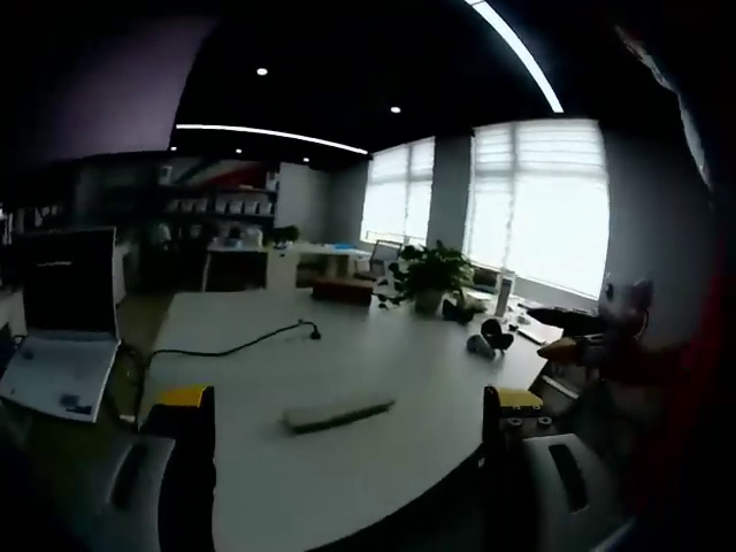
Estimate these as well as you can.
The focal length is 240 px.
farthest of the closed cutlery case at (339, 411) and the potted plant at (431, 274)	The potted plant
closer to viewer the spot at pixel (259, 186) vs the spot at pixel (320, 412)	The spot at pixel (320, 412)
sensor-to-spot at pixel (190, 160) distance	435.5 centimetres
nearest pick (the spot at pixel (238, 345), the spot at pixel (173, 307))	The spot at pixel (238, 345)
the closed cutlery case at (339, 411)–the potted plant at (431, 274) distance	86.0 centimetres
